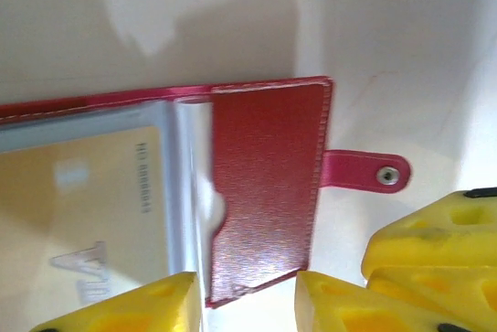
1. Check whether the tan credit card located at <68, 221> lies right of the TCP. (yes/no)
No.
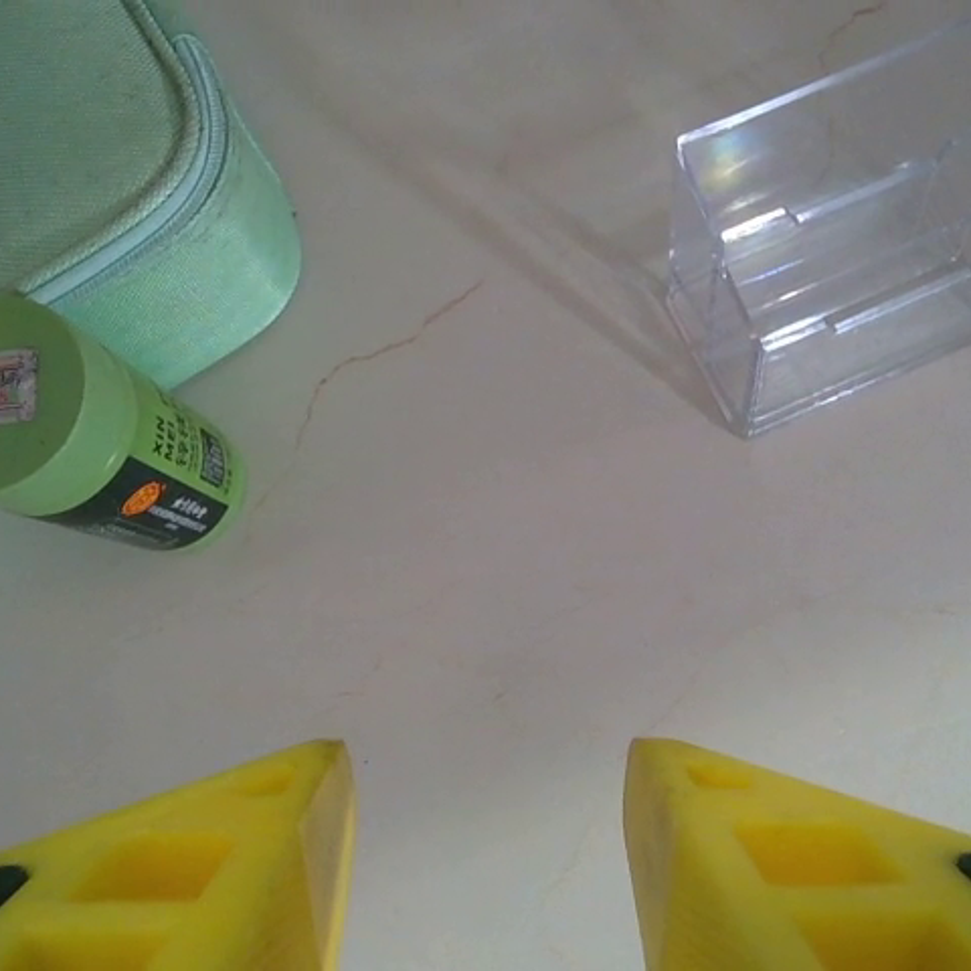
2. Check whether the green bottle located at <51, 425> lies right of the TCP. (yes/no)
No.
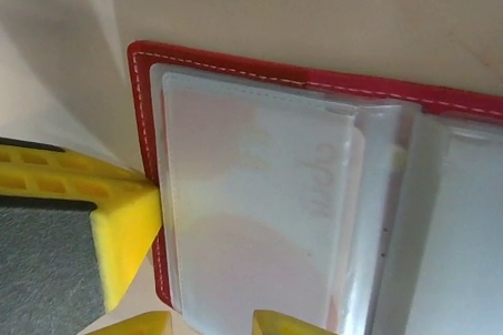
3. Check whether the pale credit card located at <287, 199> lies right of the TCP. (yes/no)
Yes.
